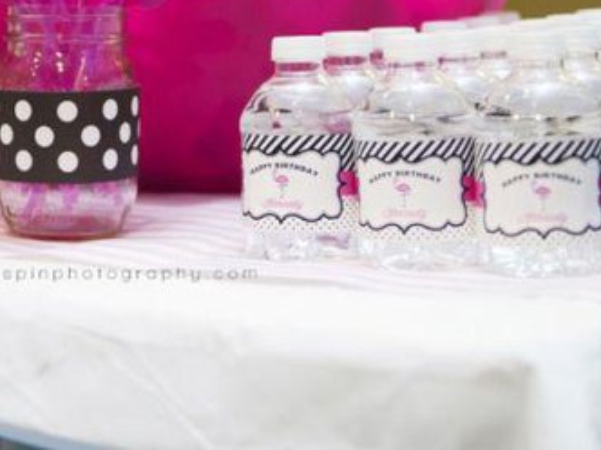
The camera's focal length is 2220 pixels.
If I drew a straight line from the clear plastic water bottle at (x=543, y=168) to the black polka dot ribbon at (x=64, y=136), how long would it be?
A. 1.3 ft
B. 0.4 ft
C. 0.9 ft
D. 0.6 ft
C
